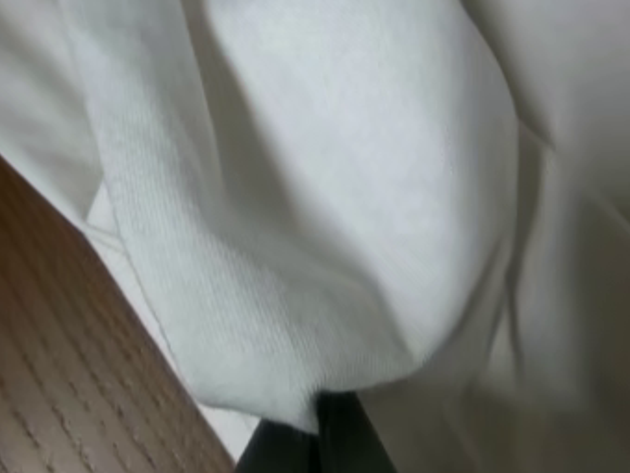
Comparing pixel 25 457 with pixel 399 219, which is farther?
pixel 25 457

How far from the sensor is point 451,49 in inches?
3.66

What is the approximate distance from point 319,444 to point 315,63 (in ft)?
0.193

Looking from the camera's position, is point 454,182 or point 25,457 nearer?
point 454,182

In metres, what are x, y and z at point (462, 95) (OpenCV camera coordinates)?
(0.023, -0.022, 0.092)

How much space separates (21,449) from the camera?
0.130 meters

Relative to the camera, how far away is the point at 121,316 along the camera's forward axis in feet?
0.450

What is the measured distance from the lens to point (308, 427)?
0.083 metres

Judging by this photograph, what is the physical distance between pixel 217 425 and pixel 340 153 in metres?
0.068

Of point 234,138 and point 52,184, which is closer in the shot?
point 234,138

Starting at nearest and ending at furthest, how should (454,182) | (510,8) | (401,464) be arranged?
(454,182)
(401,464)
(510,8)

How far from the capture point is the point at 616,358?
0.436ft

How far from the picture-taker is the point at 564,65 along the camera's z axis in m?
0.150

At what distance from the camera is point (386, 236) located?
94 mm

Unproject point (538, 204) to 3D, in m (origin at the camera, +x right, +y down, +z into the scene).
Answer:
(0.052, -0.007, 0.141)

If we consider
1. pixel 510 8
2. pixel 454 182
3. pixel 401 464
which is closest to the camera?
pixel 454 182

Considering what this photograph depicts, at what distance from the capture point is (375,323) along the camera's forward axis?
0.303 ft

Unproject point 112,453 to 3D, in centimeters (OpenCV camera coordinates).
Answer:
(-4.3, 4.6, 13.0)

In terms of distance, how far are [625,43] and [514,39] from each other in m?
0.029

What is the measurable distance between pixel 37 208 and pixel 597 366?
13.3 cm

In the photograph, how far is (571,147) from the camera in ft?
0.475

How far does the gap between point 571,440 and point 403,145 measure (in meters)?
0.079

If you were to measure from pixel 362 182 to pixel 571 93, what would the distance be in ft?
0.267
